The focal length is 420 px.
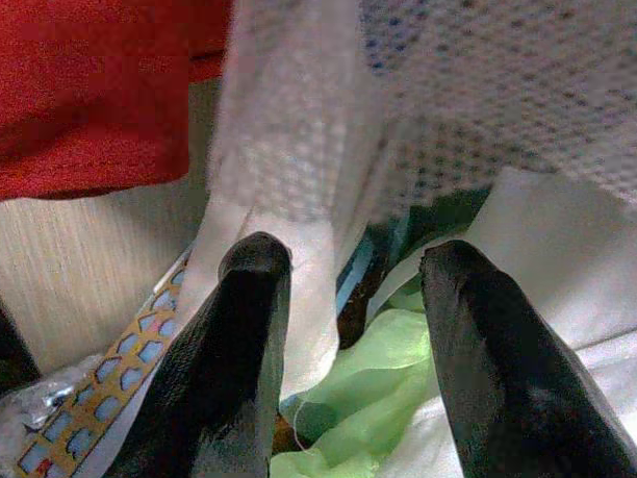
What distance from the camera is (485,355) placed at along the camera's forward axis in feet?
0.211

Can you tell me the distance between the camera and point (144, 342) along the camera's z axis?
0.527m

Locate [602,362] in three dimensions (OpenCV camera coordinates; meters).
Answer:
(0.109, 0.047, 0.162)

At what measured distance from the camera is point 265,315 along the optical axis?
6.9 cm

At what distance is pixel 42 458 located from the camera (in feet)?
1.488

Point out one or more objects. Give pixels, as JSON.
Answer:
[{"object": "sheer white garment", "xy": [291, 198]}]

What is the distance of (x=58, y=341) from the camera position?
523 millimetres

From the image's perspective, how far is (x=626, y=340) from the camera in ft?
0.523

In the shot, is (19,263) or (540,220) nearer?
(540,220)

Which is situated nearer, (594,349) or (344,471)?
(594,349)

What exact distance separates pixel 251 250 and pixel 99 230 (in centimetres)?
47.0

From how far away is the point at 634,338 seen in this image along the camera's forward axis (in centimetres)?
15.8

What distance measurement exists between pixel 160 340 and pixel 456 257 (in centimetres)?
49.0

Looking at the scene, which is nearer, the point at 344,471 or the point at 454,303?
the point at 454,303

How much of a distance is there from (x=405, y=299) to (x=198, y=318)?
296 mm

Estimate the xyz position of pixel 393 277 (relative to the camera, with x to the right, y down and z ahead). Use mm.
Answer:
(68, 35, 385)

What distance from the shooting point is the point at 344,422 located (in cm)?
34.8

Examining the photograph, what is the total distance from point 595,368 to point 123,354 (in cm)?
51.2
